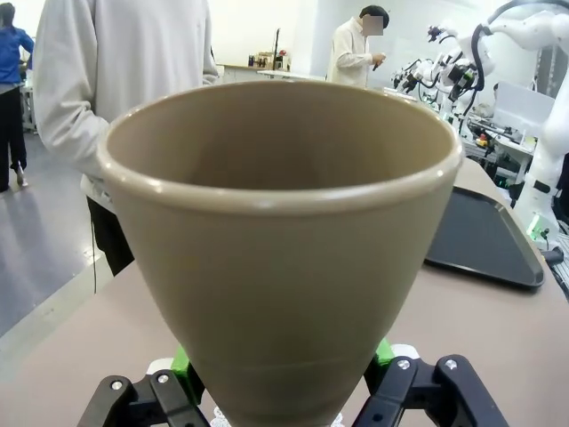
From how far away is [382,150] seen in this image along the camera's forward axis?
93 millimetres

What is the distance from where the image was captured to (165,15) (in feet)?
1.62

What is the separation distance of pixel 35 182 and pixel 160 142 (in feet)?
10.02

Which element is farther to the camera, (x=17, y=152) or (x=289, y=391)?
(x=17, y=152)

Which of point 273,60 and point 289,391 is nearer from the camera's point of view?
point 289,391

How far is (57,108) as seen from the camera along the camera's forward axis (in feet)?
1.27

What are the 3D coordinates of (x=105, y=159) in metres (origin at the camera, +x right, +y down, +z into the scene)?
(-0.038, -0.013, 0.061)

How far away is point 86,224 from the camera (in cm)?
183.6

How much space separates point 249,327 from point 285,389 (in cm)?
2.9

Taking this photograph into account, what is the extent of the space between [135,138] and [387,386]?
100 millimetres

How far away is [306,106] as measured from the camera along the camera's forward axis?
0.10 meters

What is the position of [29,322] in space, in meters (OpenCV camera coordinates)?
(-1.219, 0.494, 1.133)

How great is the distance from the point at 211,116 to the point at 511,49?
4.88 meters

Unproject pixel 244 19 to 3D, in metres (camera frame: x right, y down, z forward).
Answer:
(-0.512, -2.524, 3.524)

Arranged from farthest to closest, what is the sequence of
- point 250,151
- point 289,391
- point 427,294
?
point 427,294, point 250,151, point 289,391

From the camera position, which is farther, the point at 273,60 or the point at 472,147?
the point at 273,60

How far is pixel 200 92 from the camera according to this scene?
9.2 cm

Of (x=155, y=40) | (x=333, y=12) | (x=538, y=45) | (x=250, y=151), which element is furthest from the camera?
(x=333, y=12)

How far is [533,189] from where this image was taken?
76.9 centimetres

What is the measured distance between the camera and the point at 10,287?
1242 mm

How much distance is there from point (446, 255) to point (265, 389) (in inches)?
16.75

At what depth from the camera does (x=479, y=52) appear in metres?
0.82
